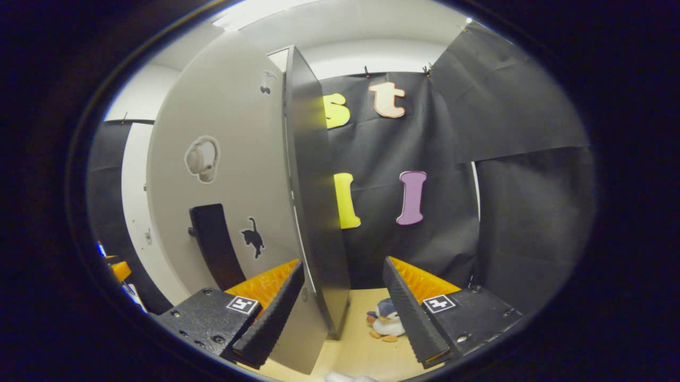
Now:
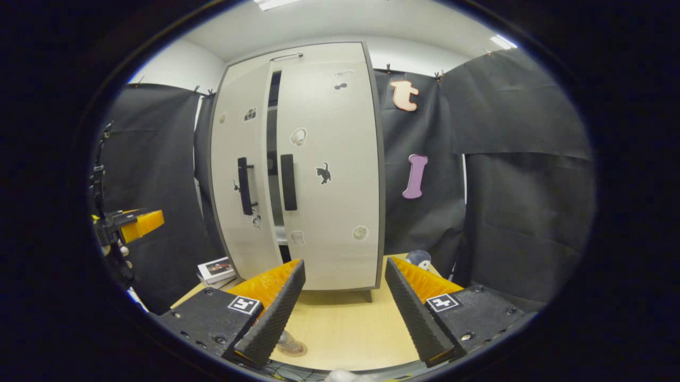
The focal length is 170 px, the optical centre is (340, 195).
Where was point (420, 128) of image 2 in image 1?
[413, 136]
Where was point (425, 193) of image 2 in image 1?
[427, 216]
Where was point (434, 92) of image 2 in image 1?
[425, 90]
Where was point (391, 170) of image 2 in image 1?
[380, 194]
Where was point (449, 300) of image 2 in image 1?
on the gripper
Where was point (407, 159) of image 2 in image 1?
[398, 178]
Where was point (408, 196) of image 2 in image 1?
[404, 222]
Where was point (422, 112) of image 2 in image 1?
[412, 117]
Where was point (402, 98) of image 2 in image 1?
[385, 104]
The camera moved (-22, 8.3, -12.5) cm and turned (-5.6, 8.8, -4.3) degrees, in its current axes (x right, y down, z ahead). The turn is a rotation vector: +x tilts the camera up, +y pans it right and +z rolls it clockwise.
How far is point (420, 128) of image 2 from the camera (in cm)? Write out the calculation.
Same point in image 1: (413, 136)
Lens distortion: too large to triangulate
Depth ≈ 88.4 cm
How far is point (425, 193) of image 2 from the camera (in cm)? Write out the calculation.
Same point in image 1: (427, 216)
Lens distortion: too large to triangulate
Depth ≈ 95.3 cm
